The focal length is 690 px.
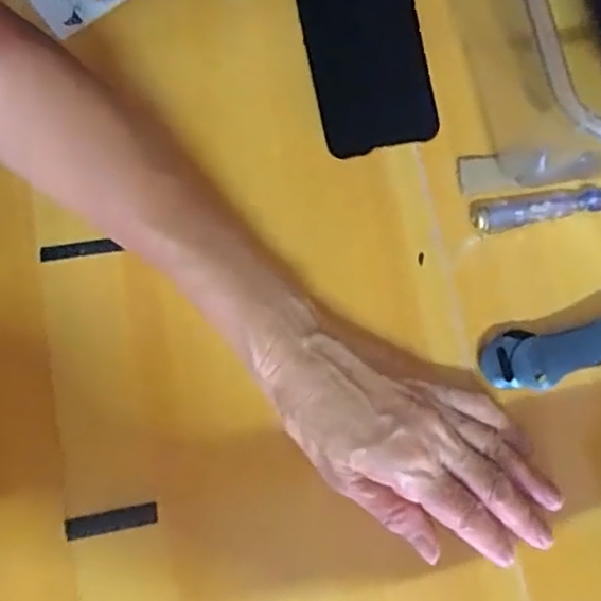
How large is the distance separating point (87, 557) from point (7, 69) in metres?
0.24

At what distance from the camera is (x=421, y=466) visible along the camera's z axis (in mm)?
326

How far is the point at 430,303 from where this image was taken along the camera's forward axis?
0.39 metres

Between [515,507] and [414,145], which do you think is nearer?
[515,507]

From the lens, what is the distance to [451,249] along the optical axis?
39.1cm

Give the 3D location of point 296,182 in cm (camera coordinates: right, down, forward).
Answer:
(-0.2, -6.7, 39.1)

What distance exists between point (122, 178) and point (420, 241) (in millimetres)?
167

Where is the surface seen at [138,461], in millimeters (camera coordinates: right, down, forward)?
(-86, 86, 381)

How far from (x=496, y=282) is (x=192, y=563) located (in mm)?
221

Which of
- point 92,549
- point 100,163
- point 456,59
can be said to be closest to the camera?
point 100,163

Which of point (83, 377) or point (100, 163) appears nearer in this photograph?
point (100, 163)

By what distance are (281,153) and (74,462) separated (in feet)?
0.66

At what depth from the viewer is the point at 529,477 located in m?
0.36

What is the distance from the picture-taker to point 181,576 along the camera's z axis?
0.36 meters

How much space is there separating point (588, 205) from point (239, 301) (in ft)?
0.69

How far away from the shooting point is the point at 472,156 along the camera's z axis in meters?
0.40

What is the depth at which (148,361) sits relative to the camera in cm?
39.8

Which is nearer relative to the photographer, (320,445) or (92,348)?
(320,445)

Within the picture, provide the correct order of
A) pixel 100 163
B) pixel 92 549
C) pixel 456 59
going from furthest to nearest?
1. pixel 456 59
2. pixel 92 549
3. pixel 100 163

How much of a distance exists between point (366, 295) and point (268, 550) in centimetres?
14.4

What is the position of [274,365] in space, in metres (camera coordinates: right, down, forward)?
(-0.013, 0.031, 0.341)

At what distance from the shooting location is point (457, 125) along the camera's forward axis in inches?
15.79

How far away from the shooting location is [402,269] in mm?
389
